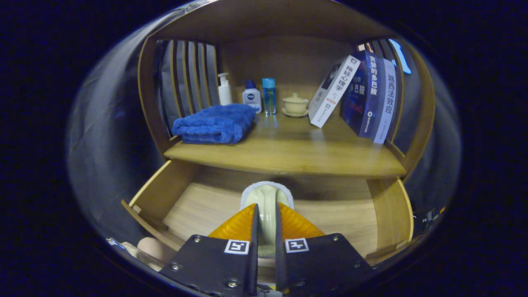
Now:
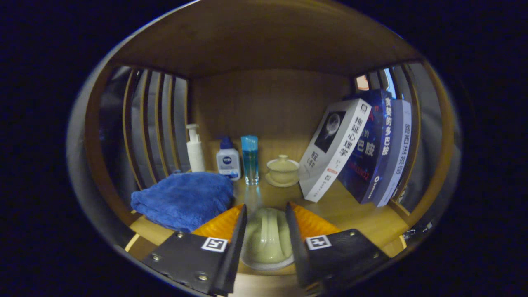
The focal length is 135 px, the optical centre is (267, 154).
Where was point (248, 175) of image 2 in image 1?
[268, 109]
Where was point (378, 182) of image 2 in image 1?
[372, 117]
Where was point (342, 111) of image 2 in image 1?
[339, 64]
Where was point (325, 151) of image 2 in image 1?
[326, 88]
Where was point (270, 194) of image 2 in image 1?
[284, 122]
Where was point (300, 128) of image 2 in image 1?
[311, 77]
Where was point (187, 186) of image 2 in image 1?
[221, 110]
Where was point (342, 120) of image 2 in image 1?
[338, 68]
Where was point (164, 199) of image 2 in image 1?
[203, 117]
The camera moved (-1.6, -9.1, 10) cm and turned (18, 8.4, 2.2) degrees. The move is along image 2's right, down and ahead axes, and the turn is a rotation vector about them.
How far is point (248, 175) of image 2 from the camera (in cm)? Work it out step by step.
Match in image 1: (268, 109)
Lens distortion: too large to triangulate
Depth: about 33.2 cm
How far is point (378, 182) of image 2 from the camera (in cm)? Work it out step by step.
Match in image 1: (372, 117)
Lens distortion: too large to triangulate
Depth: about 19.7 cm
